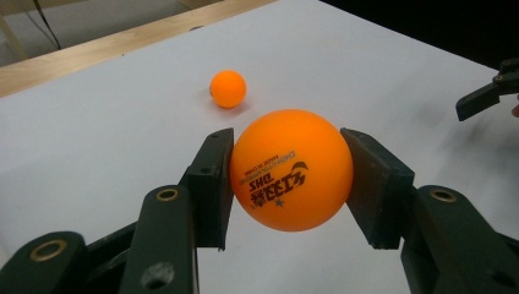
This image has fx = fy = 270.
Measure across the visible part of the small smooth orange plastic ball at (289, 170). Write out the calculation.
Actual size: about 4.2 cm
Edge pixels: (230, 170), (353, 170)
Size in pixels = 353 - 230 = 123 px
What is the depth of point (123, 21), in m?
1.77
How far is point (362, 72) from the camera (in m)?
0.38
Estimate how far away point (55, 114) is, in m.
0.28
